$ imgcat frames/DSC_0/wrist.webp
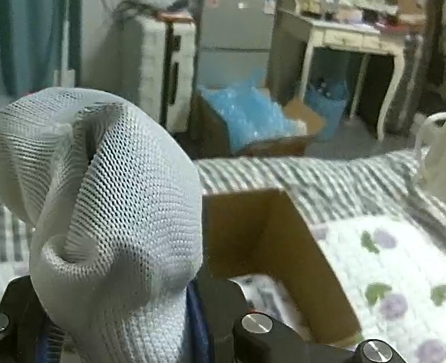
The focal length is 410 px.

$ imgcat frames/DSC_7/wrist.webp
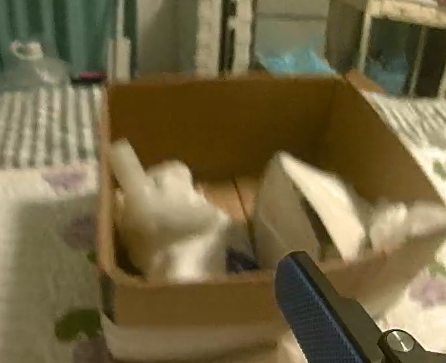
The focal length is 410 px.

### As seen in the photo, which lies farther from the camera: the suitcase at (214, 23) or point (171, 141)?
the suitcase at (214, 23)

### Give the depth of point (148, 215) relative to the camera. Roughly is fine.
25 cm

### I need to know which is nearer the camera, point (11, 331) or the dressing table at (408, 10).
point (11, 331)

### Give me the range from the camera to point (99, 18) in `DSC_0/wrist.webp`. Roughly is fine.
199 cm

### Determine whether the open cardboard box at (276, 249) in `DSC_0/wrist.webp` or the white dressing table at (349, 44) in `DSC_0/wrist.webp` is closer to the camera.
the open cardboard box

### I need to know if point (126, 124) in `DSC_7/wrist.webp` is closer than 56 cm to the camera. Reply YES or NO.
YES

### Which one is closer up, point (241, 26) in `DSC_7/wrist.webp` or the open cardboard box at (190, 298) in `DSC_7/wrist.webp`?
the open cardboard box at (190, 298) in `DSC_7/wrist.webp`

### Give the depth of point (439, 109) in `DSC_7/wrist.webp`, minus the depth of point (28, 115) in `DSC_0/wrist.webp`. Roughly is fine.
57 cm

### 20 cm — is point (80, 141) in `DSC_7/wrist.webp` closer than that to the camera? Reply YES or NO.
NO

